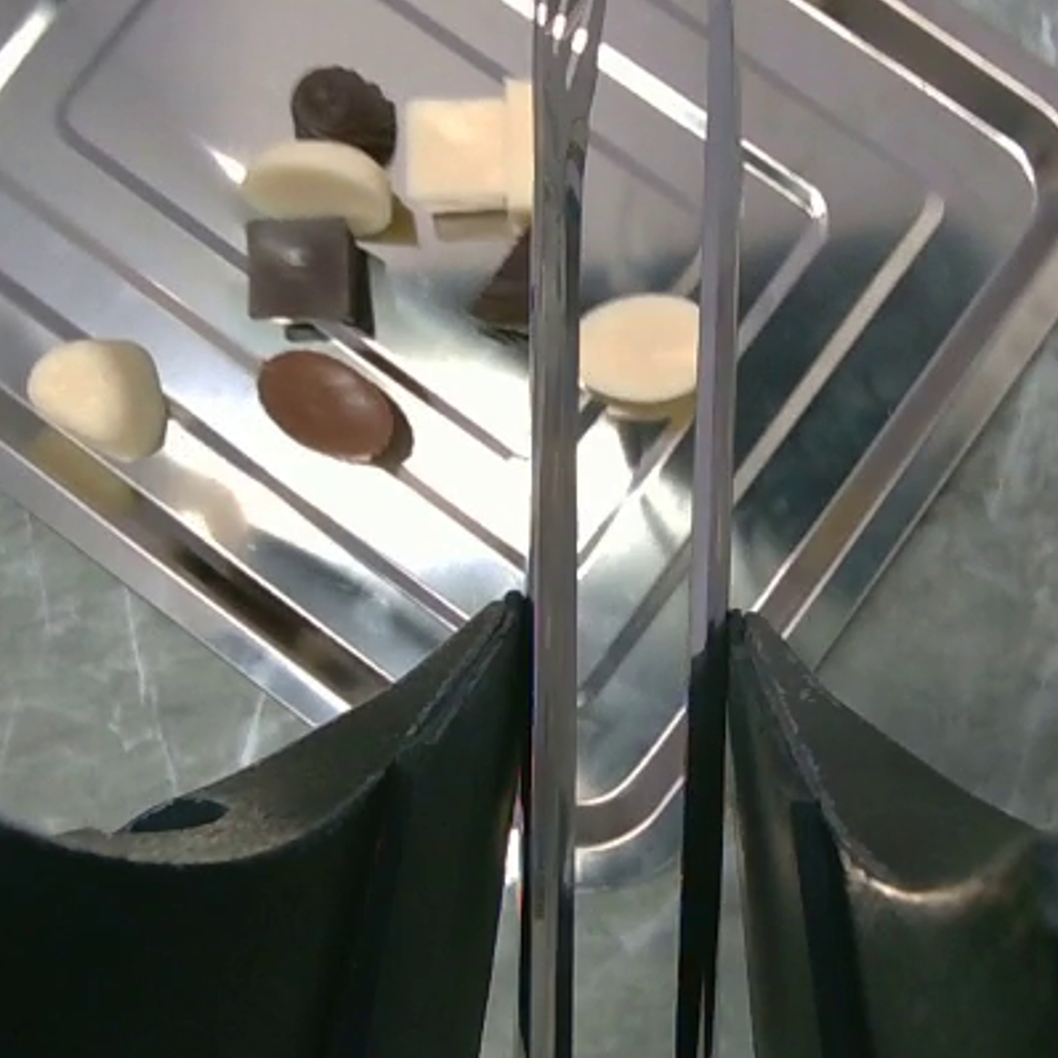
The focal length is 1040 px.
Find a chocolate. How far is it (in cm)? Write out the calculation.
Position in the image: (338, 102)
Edges: (293, 92), (396, 127)
Apparent size = sqrt((396 - 293)^2 + (127 - 92)^2) = 109 px
Actual size: about 2.8 cm
Distance from the camera = focal length * actual size / apparent size = 1040 * 2.8 / 109 = 26.7 cm
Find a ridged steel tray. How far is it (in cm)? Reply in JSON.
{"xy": [73, 54], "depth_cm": 29.6}
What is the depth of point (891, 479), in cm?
27.8
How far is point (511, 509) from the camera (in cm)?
28.4
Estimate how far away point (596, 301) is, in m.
0.288
